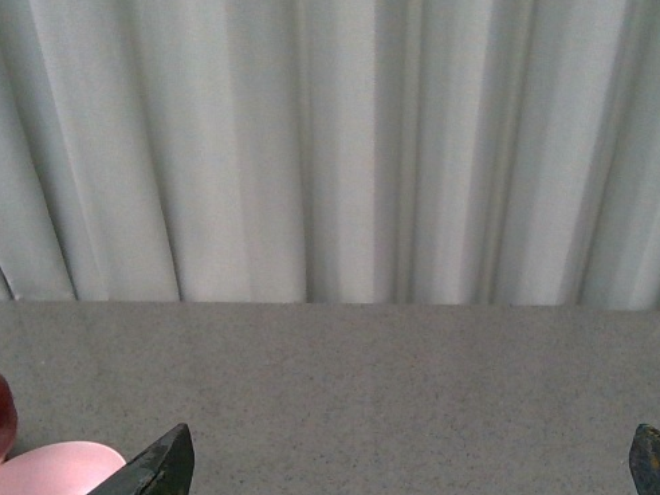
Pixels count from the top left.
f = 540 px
With depth held fixed, what translation aligns the gripper with the bowl at (42, 482)? Reply in plain English. -> The offset is 27cm to the left and 27cm down.
Along the approach direction, how far is the bowl at (42, 482) past the fingertips? Reply in plain English. -> 23cm or so.
